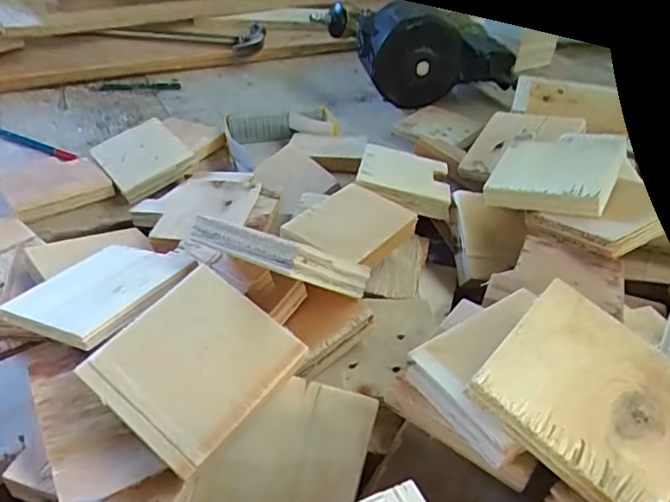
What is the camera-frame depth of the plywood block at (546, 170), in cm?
44.5
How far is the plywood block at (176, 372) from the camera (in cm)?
28.9
